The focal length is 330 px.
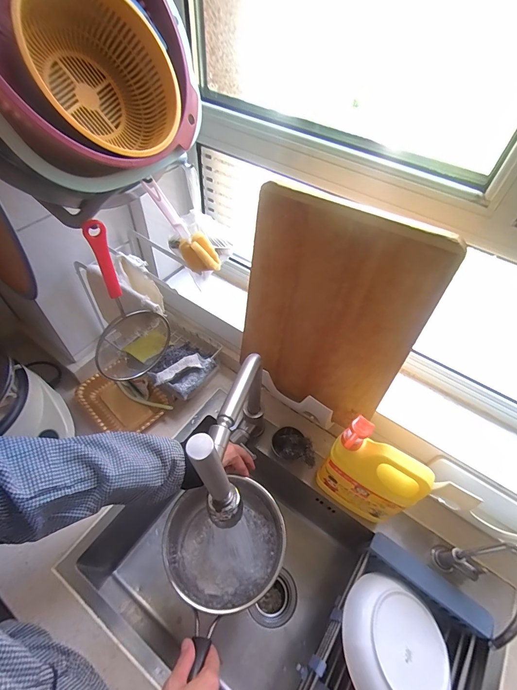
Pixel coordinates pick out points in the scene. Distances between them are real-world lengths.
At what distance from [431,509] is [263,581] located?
34.5 cm

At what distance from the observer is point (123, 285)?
1.919ft

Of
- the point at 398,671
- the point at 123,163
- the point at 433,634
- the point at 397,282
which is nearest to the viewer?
the point at 123,163

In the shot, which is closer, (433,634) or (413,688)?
(413,688)

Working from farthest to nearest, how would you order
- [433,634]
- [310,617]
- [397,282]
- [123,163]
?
[310,617]
[433,634]
[397,282]
[123,163]

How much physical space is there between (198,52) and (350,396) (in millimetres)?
638

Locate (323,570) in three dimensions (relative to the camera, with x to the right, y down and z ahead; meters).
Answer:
(0.157, 0.547, 0.805)

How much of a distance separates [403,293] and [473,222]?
5.47 inches

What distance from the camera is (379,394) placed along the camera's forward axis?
0.564m

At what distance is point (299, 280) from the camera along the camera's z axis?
0.531m

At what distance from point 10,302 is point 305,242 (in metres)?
0.721

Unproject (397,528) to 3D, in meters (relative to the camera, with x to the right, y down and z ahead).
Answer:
(0.292, 0.386, 0.699)

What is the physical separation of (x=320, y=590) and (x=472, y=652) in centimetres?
31.5

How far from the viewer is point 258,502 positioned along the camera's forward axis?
0.610 m

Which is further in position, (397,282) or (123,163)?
(397,282)

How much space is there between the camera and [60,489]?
15.94 inches

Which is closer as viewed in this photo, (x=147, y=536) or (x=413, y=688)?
(x=413, y=688)

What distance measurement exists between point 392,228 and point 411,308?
0.112m

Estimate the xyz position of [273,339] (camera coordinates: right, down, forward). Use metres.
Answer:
(0.029, -0.010, 0.638)

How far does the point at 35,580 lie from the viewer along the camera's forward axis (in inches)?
22.17

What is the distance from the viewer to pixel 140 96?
427 millimetres

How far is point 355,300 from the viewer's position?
19.70 inches

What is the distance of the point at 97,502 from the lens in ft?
1.445
